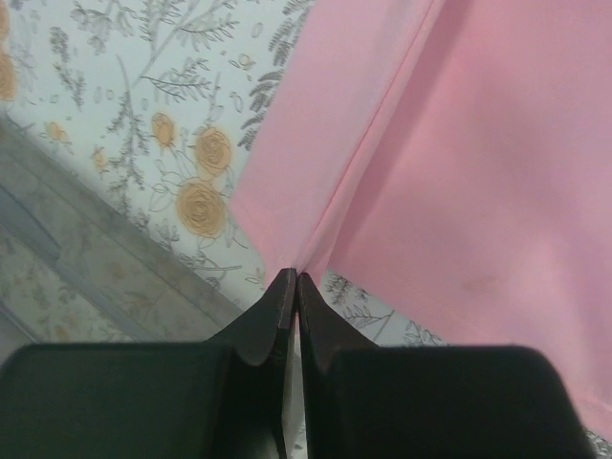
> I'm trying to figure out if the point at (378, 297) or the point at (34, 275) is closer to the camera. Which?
The point at (378, 297)
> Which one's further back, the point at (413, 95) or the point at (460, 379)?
The point at (413, 95)
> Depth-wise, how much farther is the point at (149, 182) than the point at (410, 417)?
Approx. 228mm
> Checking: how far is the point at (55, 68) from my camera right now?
Approx. 261mm
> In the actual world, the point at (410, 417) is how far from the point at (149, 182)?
Approx. 259mm
